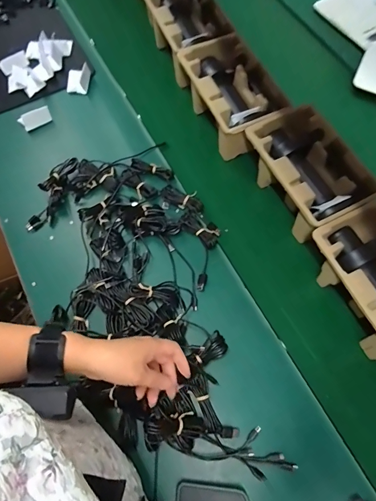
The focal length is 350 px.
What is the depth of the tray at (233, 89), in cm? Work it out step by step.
Edge pixels: (188, 47), (251, 150)
Actual span ≈ 25.1 cm
Span in the image = √((251 − 188)² + (150 − 47)²) = 121 px
Distance = focal length × actual span ÷ span in the image = 350 × 25.1 ÷ 121 = 72.6 cm
